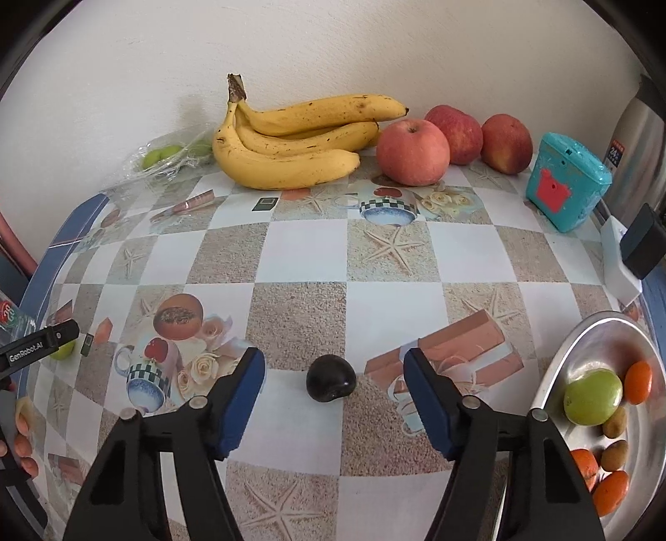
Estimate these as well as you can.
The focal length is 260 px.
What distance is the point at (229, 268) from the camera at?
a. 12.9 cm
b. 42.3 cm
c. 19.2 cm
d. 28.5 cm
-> c. 19.2 cm
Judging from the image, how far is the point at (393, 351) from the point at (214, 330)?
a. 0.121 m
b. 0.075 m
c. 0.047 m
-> a. 0.121 m
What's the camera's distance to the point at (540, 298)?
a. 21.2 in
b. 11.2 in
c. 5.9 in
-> c. 5.9 in
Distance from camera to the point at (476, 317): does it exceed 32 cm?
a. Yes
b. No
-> b. No
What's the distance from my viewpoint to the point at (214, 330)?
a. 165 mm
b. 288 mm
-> a. 165 mm
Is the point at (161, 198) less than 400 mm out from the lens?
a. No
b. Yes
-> b. Yes
